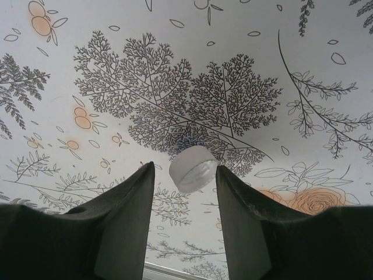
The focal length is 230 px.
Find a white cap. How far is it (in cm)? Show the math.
Pixel: (192, 168)
Endpoints: (174, 183), (212, 154)
Apparent span = √((212 − 174)² + (183 − 154)²) = 48 px
Real span ≈ 3.0 cm
Depth = focal length × real span / apparent span = 230 × 3.0 / 48 = 14.4 cm
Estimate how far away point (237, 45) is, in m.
0.115
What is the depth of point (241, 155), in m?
0.153
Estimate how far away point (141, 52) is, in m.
0.124
